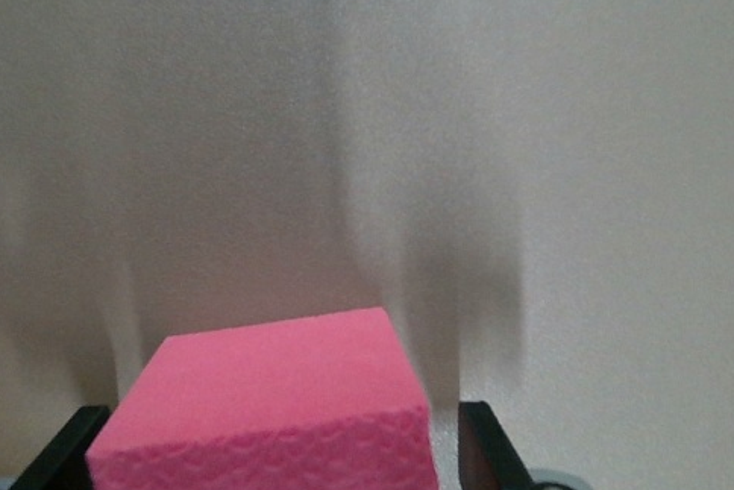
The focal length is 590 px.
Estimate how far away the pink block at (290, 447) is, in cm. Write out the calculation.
Physical size ≈ 5.7 cm
Opposite edges: (92, 472), (426, 430)
Size in pixels = sqrt((426 - 92)^2 + (472 - 430)^2) = 337 px
Distance from the camera = focal length * physical size / size in pixels = 590 * 5.7 / 337 = 10.0 cm
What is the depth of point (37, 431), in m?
0.157
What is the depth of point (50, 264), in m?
0.153
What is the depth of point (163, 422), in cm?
10.7
